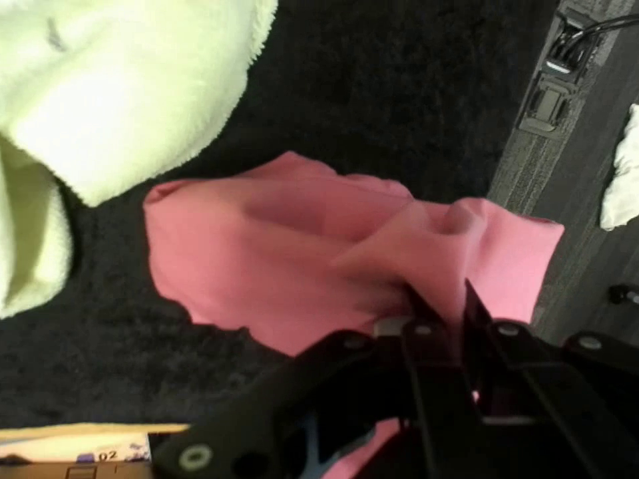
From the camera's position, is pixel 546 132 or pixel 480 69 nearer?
pixel 480 69

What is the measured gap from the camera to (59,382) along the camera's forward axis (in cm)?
28.5

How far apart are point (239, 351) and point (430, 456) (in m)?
0.24

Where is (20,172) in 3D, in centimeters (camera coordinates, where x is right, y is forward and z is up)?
(-11.9, 20.3, 2.7)

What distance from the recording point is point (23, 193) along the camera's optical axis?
20.9 cm

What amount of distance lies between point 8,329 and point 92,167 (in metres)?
0.13

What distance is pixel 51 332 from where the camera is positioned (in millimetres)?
269

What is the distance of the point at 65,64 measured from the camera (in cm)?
16.3

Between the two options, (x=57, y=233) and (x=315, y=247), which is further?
(x=57, y=233)

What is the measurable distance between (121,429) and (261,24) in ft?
0.83

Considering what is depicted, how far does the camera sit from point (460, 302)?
139 millimetres

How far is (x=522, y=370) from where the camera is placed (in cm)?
10.1

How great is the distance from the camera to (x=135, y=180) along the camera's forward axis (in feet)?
0.64

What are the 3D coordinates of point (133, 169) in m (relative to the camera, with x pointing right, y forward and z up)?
(-0.070, 0.188, 0.026)

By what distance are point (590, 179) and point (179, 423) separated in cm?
154.6

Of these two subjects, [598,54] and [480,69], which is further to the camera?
[598,54]

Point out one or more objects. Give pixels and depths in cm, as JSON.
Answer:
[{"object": "pink cloth", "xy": [295, 247], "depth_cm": 16.8}]

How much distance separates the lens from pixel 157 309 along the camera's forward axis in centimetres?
27.8
